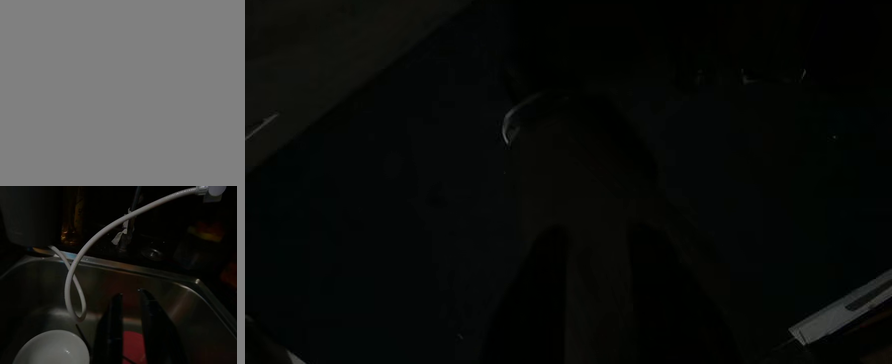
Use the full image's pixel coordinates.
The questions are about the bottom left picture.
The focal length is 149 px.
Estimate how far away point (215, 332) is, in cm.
35.2
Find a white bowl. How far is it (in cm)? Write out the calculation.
Pixel: (56, 349)
Edge pixels: (22, 347), (86, 347)
Apparent size = 86 - 22 = 64 px
Real size ≈ 14.0 cm
Distance = focal length · real size / apparent size = 149 · 14.0 / 64 = 32.6 cm
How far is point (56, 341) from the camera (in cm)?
36.0
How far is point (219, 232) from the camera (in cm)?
41.7
